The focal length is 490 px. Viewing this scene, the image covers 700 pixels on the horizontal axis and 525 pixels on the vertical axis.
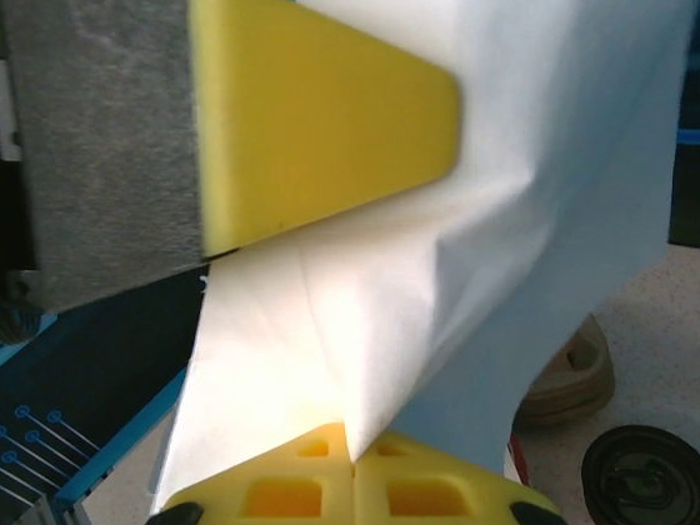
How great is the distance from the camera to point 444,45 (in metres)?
0.075

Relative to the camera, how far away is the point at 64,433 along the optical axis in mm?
721

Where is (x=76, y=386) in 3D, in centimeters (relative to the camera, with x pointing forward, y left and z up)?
(71.9, 40.8, -18.6)

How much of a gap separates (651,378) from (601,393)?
3.85 inches

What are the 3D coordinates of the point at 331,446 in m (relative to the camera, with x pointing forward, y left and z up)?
(0.080, 0.003, -0.030)

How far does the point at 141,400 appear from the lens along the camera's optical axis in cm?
79.3

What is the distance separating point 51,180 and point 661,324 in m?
0.606

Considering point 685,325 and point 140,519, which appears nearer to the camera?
point 685,325

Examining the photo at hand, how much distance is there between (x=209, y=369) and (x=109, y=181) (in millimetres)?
48

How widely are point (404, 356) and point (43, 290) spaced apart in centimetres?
5.3

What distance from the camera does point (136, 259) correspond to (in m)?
0.064

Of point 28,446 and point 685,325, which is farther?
point 28,446

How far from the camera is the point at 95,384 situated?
2.418 feet

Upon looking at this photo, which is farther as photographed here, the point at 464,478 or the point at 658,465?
the point at 658,465

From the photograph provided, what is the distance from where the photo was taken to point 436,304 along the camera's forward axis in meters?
0.074

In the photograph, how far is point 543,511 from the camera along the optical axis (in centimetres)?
6.0

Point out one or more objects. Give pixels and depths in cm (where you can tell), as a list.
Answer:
- round ribbed black lid [645, 489]: 38.4 cm
- white paper bag [533, 151]

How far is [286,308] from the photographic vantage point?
0.283ft
